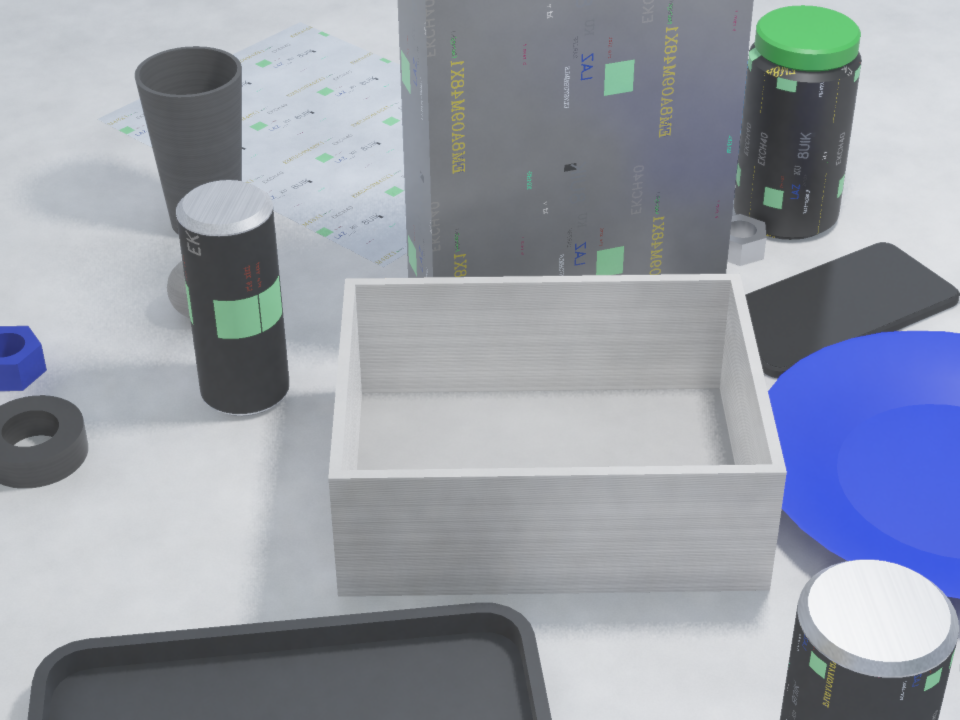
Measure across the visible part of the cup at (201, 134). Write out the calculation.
Physical size ≈ 5.9 cm
Edges: (152, 147), (241, 125)
Size in pixels = √((241 − 152)² + (147 − 125)²) = 92 px
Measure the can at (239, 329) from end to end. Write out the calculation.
Physical size ≈ 13.9 cm
Edges: (220, 181), (251, 414)
Size in pixels = √((251 − 220)² + (414 − 181)²) = 235 px
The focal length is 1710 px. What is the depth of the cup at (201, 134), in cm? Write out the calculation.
Depth = focal length × physical size / size in pixels = 1710 × 5.9 / 92 = 109.7 cm
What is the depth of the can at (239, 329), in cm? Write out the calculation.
Depth = focal length × physical size / size in pixels = 1710 × 13.9 / 235 = 101.1 cm
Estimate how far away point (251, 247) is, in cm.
92.8
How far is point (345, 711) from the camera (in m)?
0.819
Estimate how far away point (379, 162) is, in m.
1.224
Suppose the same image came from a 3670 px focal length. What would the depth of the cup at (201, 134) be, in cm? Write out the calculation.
Depth = focal length × physical size / size in pixels = 3670 × 5.9 / 92 = 235.4 cm
